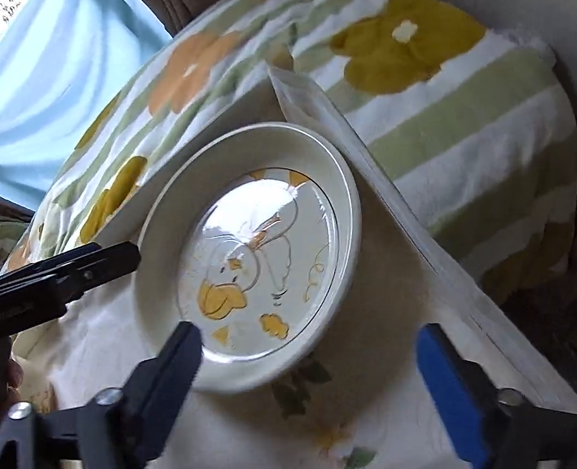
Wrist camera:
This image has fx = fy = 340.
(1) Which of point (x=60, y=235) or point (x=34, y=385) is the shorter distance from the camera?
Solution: Point (x=34, y=385).
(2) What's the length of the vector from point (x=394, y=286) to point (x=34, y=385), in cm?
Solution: 41.1 cm.
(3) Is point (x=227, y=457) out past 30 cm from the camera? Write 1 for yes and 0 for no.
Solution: 0
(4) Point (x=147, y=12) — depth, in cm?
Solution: 105.2 cm.
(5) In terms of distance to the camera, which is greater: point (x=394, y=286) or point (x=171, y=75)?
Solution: Point (x=171, y=75).
